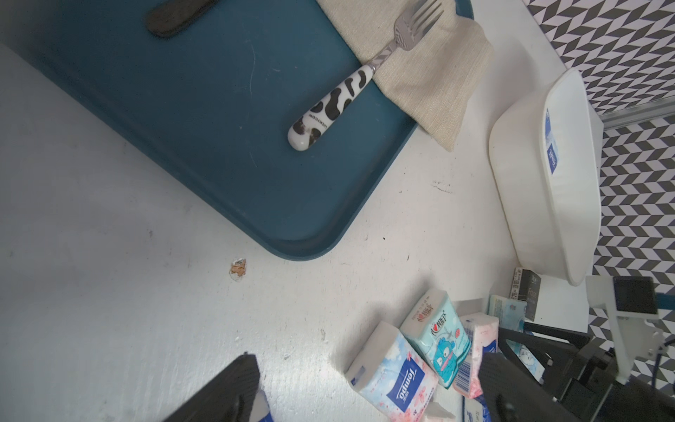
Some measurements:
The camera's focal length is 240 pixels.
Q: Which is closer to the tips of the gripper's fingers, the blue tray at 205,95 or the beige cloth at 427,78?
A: The blue tray.
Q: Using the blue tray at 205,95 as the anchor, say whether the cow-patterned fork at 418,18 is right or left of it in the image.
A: Right.
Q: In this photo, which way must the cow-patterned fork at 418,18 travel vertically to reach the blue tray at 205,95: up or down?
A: Down.
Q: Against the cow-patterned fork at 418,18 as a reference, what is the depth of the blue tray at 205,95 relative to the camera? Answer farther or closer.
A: Closer.
